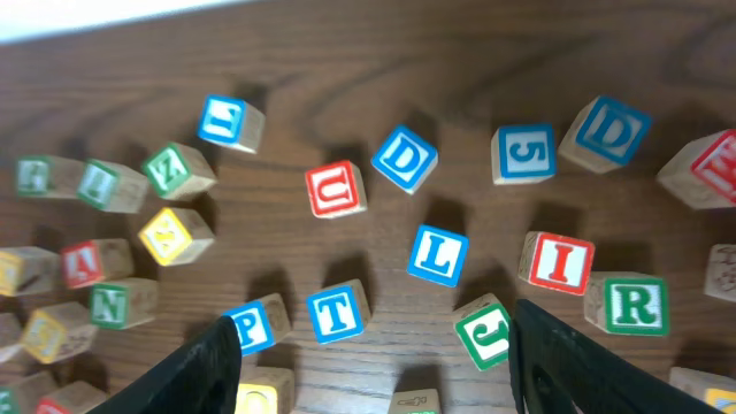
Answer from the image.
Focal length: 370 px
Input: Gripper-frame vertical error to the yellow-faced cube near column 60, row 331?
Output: Down by 4.8 inches.
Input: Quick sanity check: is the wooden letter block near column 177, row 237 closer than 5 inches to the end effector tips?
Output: No.
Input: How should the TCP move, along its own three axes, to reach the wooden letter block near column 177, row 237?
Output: Left by 5.0 inches, down by 2.1 inches and forward by 5.8 inches.
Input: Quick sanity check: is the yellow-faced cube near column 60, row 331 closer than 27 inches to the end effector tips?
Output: Yes.
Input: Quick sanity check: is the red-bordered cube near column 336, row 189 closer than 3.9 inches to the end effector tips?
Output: No.
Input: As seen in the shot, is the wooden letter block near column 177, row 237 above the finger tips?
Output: Yes.
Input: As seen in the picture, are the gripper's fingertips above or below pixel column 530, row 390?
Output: Above.
